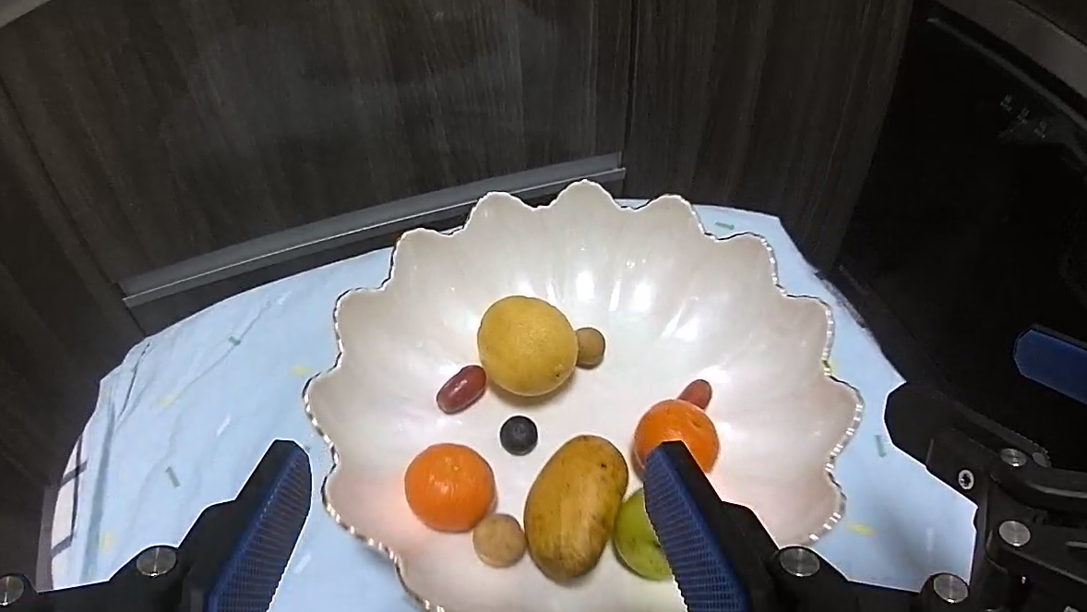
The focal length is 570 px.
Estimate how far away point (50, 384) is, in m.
0.591
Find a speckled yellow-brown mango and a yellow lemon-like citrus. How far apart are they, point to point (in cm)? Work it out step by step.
Speckled yellow-brown mango: pixel (574, 506), depth ~ 24.4 cm
Yellow lemon-like citrus: pixel (526, 346), depth ~ 30.2 cm
Difference across the image ~ 7.1 cm
Depth difference = 30.2 - 24.4 = 5.8 cm
Straight-line distance = sqrt(difference across the image**2 + depth difference**2) = sqrt(7.1**2 + 5.8**2) = 9.2 cm
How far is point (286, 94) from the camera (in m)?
0.457
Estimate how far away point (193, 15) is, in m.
0.379
